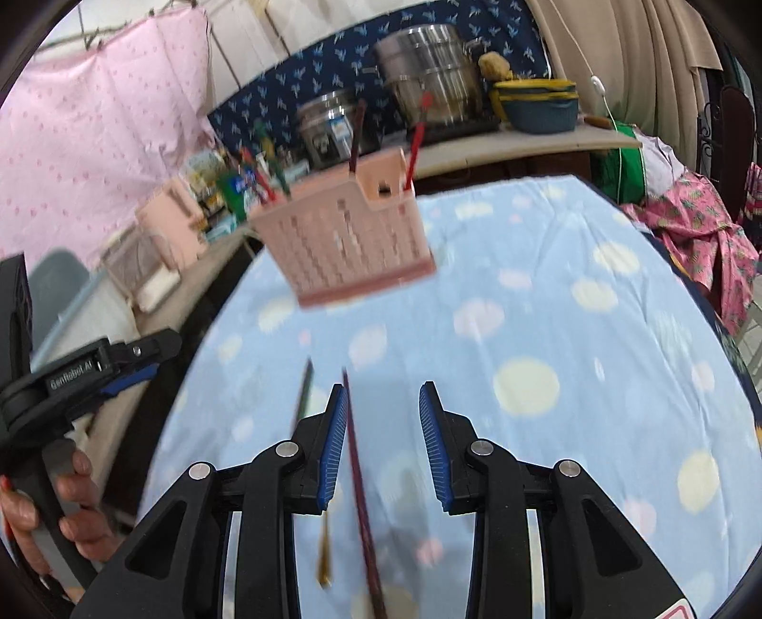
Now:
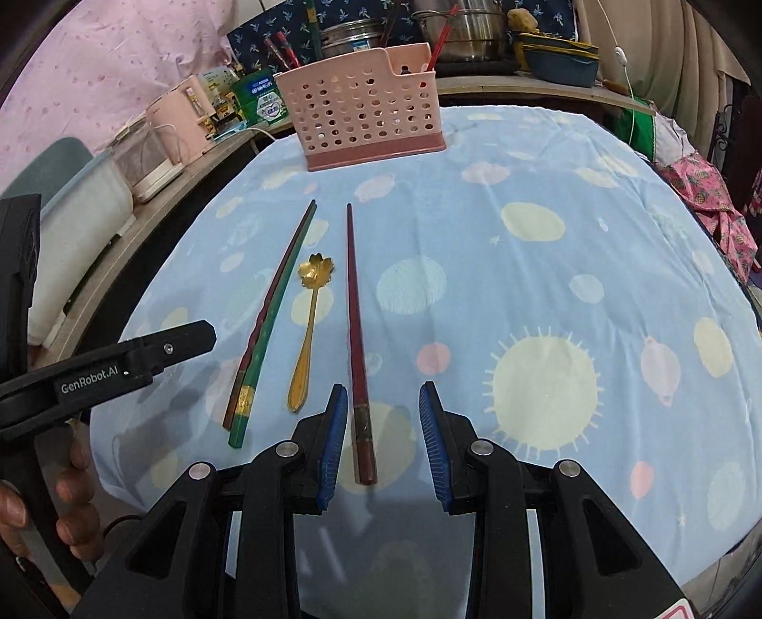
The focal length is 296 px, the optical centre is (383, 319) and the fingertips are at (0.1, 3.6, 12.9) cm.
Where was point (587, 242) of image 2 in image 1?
[580, 401]
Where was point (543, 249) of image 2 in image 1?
[534, 427]
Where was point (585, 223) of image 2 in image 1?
[580, 375]
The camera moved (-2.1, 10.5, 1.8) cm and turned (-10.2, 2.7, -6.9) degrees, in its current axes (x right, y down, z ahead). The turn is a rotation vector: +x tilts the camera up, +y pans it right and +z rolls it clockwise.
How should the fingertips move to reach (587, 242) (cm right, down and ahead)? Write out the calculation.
Same point in image 1: (580, 401)
Lens distortion: too large to triangulate
Estimated depth ≈ 17.8 cm
Right of the camera ≈ 15.4 cm
Down from the camera ≈ -5.9 cm
From the fingertips = (right, down, depth) - fingertips = (15.4, -5.9, 17.8) - (0.1, 3.6, 12.9) = (15.3, -9.5, 4.9) cm
Between the fingers? no
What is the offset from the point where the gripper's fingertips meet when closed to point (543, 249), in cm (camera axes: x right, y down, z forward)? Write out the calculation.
Same point in image 1: (534, 427)
Lens distortion: too large to triangulate
Estimated depth ≈ 18.3 cm
Right of the camera ≈ 11.3 cm
Down from the camera ≈ -5.0 cm
From the fingertips = (right, down, depth) - fingertips = (11.3, -5.0, 18.3) - (0.1, 3.6, 12.9) = (11.2, -8.6, 5.4) cm
Between the fingers? no
